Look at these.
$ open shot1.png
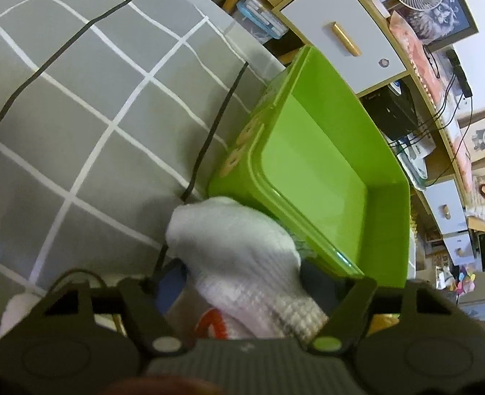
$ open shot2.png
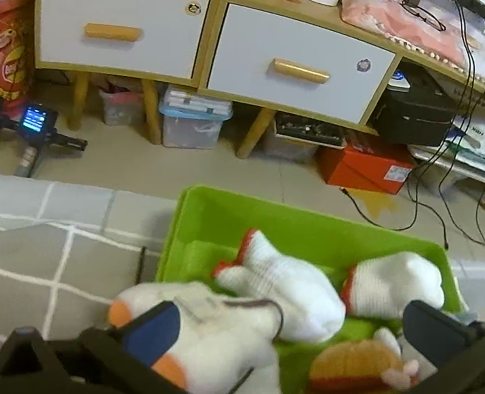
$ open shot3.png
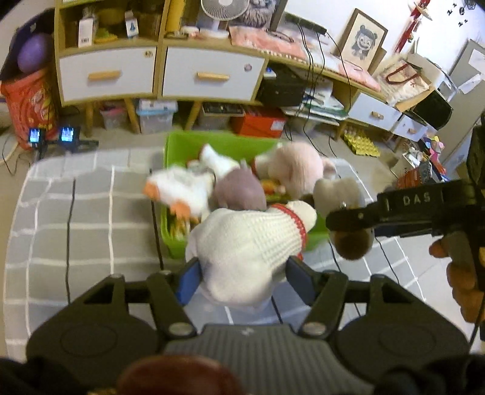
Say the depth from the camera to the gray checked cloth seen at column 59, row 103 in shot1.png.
roughly 14cm
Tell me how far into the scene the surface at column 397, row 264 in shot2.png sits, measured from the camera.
roughly 27cm
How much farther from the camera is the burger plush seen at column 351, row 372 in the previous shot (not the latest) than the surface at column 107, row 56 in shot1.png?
3cm
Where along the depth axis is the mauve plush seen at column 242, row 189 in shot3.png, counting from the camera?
roughly 26cm
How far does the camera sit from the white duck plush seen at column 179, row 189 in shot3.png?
roughly 24cm
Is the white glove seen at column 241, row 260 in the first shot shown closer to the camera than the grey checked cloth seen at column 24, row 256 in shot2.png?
yep
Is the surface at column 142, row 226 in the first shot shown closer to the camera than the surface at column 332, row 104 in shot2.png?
yep
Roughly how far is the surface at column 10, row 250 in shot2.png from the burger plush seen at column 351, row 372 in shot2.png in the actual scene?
roughly 29cm
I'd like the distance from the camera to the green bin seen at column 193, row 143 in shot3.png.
roughly 38cm
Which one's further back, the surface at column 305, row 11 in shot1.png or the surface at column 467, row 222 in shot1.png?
the surface at column 467, row 222 in shot1.png
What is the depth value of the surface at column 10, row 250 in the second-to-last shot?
roughly 26cm
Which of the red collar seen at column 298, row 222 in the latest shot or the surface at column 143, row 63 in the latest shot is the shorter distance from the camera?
the red collar seen at column 298, row 222 in the latest shot
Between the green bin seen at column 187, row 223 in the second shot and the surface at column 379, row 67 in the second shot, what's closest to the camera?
the green bin seen at column 187, row 223 in the second shot
